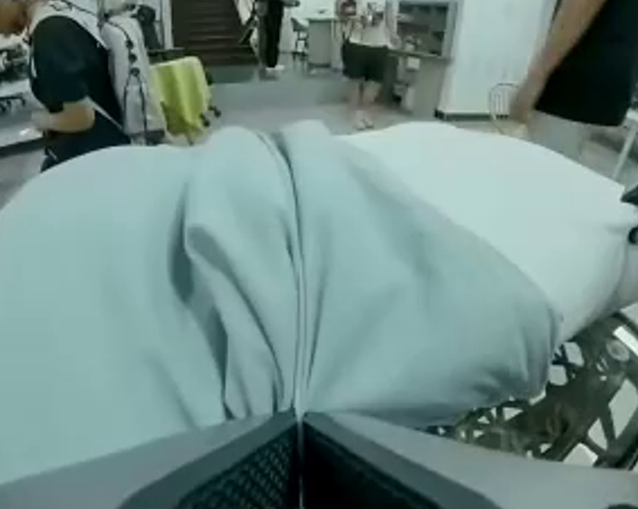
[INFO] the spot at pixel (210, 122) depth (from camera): 3.10 meters.
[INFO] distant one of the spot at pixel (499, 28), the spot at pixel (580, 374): The spot at pixel (499, 28).
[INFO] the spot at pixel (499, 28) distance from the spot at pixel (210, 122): 3.47 meters.
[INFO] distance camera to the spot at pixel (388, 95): 4.16 meters.
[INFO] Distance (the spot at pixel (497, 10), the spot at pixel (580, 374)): 4.43 meters.
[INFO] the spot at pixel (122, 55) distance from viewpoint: 0.99 meters.
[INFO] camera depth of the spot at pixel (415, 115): 3.72 meters.
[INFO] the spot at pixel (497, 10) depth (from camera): 3.13 meters.
